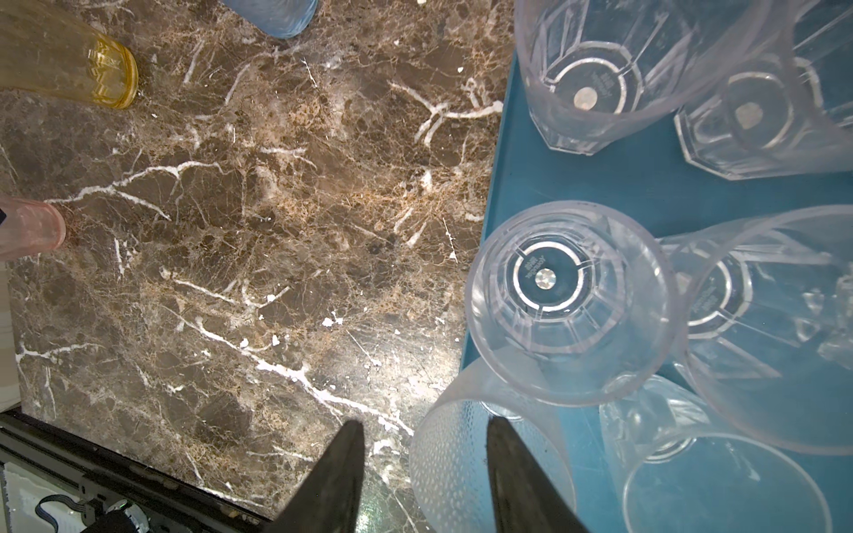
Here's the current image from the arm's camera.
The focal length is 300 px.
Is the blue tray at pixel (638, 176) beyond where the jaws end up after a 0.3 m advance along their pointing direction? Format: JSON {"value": false}
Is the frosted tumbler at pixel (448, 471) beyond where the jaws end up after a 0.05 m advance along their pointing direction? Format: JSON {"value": false}
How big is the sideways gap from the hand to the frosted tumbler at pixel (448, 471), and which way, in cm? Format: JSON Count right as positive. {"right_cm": 1.1}
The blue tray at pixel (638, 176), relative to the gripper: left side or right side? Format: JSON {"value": "right"}
